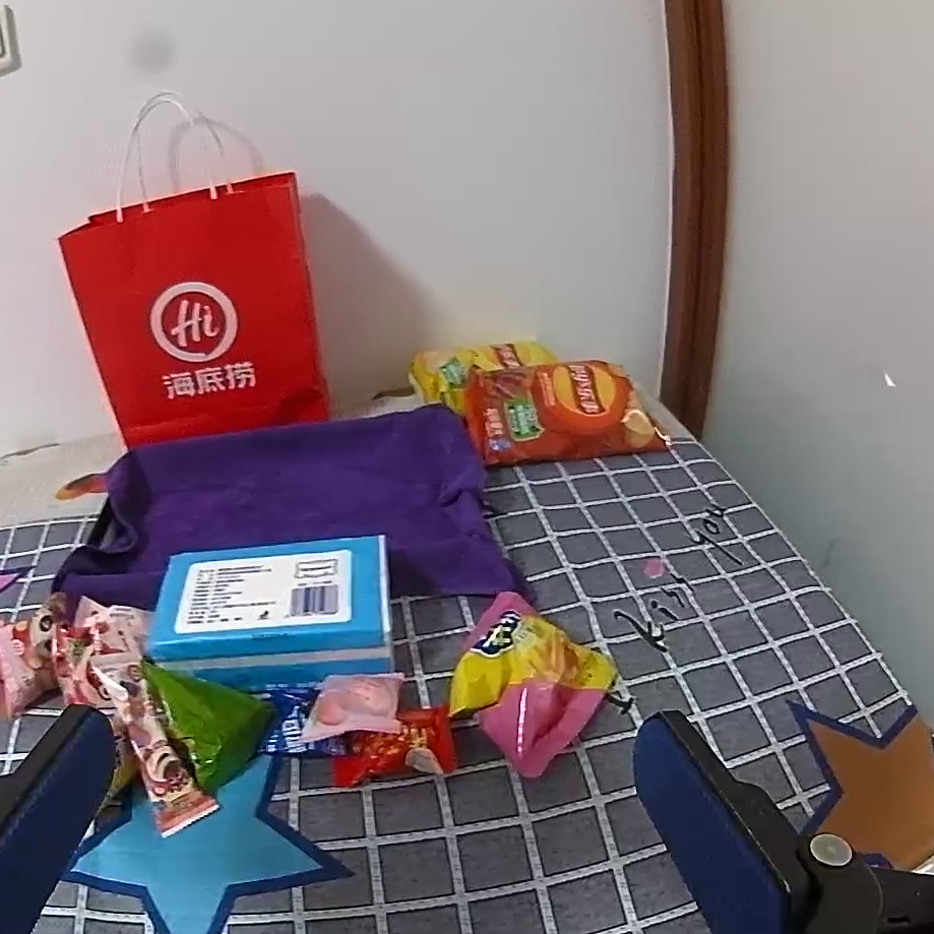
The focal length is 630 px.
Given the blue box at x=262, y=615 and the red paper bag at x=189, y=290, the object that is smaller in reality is the blue box.
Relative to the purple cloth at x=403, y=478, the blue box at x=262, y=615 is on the left in the image.
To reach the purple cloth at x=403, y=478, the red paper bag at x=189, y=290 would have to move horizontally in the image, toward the right.
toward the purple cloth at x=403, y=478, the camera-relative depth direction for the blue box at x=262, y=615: farther
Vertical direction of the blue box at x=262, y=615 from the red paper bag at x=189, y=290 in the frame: down
